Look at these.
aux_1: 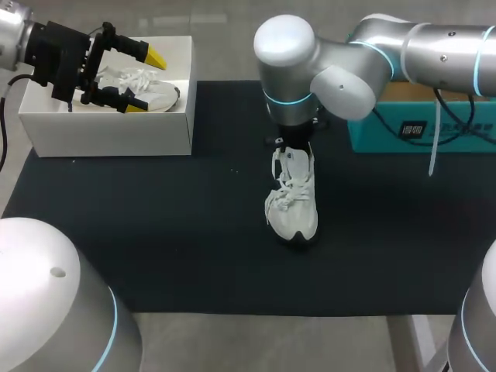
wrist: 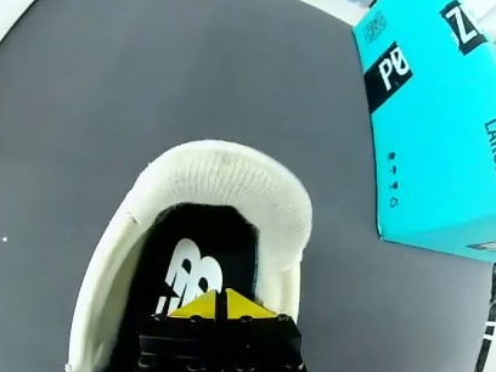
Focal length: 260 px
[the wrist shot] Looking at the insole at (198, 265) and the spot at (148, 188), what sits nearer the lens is the spot at (148, 188).
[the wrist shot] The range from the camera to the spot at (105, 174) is 15 centimeters.
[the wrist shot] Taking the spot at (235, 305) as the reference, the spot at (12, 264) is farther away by 2 centimeters.
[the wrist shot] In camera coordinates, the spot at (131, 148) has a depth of 16 centimeters.
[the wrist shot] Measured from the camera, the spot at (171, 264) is 11 centimeters away.
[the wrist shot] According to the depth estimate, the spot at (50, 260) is 13 centimeters from the camera.
